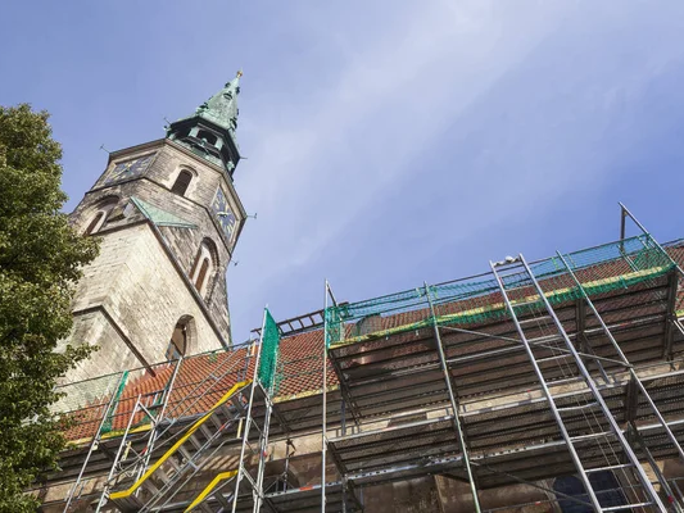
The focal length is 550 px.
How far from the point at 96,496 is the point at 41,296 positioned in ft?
15.8

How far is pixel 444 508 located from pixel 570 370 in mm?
2903

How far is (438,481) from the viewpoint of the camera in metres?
8.41

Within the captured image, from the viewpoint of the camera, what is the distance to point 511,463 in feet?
24.7

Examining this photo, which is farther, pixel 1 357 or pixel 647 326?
pixel 647 326

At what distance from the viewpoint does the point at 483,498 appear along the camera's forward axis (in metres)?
8.07

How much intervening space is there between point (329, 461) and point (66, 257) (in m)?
5.43

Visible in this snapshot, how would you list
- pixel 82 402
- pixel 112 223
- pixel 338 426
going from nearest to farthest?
pixel 338 426
pixel 82 402
pixel 112 223

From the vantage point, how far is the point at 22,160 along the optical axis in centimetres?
940

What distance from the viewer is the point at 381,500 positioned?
844cm

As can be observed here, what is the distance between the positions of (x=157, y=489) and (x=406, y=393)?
430 cm

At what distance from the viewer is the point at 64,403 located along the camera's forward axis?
12.1 metres

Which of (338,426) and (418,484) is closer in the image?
(418,484)

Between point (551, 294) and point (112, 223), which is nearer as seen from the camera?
point (551, 294)

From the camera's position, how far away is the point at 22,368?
285 inches

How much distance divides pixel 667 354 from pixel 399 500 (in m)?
4.61

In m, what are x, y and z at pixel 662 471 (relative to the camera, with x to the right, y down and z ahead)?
(4.56, 3.06, 7.85)

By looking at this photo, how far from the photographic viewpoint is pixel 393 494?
8441mm

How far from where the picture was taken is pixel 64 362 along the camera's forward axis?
786 centimetres

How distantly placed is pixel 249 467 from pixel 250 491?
128cm

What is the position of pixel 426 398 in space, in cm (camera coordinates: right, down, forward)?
(137, 229, 893)

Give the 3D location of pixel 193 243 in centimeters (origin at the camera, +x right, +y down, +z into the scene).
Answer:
(-574, -52, 2138)

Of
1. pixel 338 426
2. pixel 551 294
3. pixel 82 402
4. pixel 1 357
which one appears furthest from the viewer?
pixel 82 402
